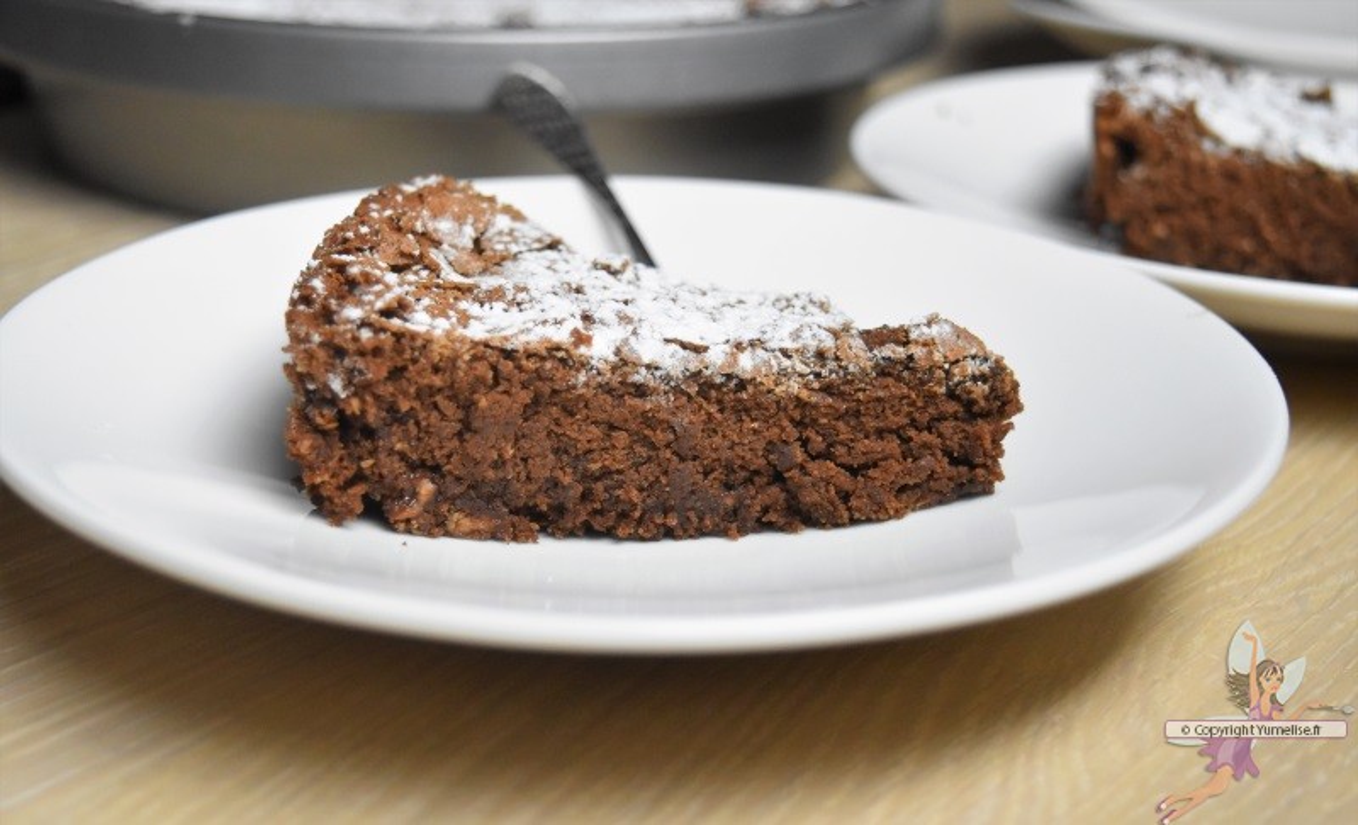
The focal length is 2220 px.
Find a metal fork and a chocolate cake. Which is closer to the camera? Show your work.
Metal fork: pixel (561, 138), depth ≈ 43.8 cm
Chocolate cake: pixel (606, 391), depth ≈ 32.9 cm
Compare the depths: 32.9 < 43.8
Closer: chocolate cake
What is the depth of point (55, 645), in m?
0.32
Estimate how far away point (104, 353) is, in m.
0.34
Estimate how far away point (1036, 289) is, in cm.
39.3
